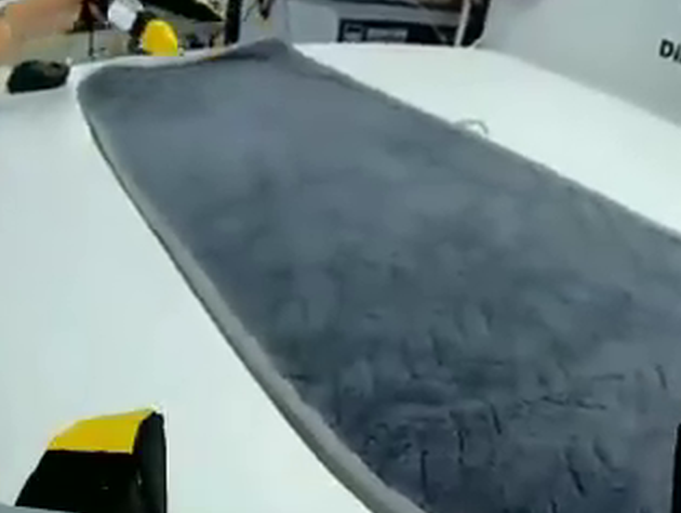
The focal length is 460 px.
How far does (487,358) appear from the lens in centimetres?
20.0

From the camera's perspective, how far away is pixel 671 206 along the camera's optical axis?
1.254ft

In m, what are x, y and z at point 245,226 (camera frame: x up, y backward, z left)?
(0.017, -0.272, 0.057)

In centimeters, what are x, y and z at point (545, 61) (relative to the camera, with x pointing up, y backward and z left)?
(119.1, -242.3, -123.6)

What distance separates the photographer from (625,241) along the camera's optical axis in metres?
0.30

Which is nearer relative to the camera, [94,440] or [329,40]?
[94,440]

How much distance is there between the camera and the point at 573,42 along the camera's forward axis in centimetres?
226.0

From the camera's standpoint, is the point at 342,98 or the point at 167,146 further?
the point at 342,98

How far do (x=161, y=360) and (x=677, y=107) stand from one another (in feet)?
9.07

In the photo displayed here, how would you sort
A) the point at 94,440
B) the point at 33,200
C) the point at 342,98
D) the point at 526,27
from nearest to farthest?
the point at 94,440
the point at 33,200
the point at 342,98
the point at 526,27

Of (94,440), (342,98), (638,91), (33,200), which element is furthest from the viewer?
(638,91)

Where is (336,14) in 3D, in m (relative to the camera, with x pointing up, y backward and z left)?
(1.231, -2.121, 0.055)

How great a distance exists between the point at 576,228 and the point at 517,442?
20.4cm

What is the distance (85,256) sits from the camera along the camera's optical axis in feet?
0.77

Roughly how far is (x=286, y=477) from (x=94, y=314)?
0.12m

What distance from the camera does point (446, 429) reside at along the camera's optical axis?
16.8 cm

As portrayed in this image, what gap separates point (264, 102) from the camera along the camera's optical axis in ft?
1.51

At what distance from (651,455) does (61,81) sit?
0.68m

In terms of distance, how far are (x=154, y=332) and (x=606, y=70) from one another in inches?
110.44

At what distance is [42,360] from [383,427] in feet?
0.50

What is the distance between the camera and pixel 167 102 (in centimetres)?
44.3

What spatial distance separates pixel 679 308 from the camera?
23.5 centimetres

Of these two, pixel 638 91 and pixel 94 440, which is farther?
pixel 638 91
